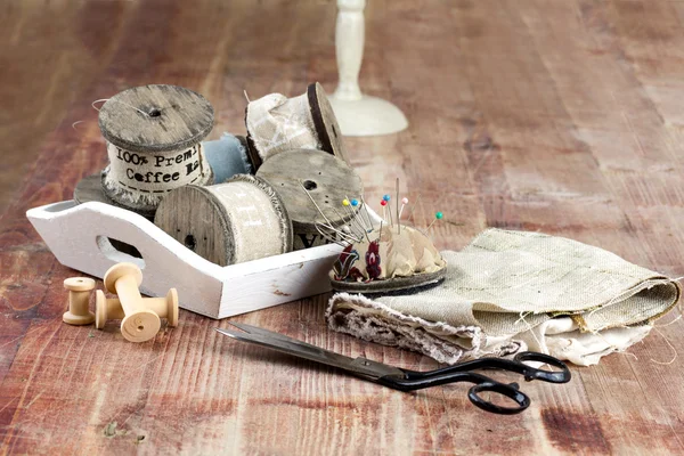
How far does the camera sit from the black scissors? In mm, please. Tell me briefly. Estimated at 961mm.
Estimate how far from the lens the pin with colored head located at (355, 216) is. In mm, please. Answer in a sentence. I'd estimate 1096mm.
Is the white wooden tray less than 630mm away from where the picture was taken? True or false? False.
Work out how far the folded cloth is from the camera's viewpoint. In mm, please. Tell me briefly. Around 1025mm.
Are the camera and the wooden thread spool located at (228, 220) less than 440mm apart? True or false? False.
